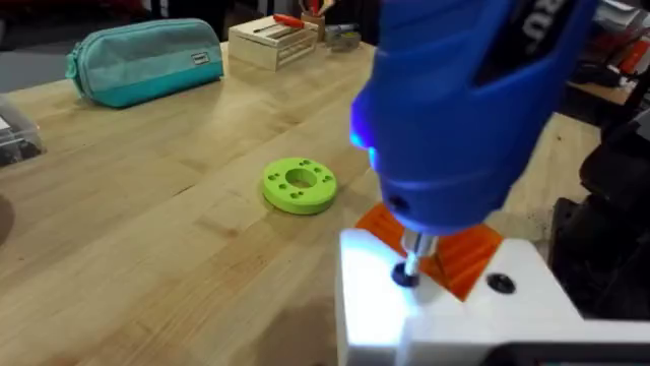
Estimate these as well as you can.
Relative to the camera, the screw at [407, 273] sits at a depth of 0.10 metres.
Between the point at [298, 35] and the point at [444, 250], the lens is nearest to the point at [444, 250].
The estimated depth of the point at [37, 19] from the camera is 2.51 metres.
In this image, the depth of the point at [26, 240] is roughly 0.32 metres.
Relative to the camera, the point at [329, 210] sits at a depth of 0.42 metres.
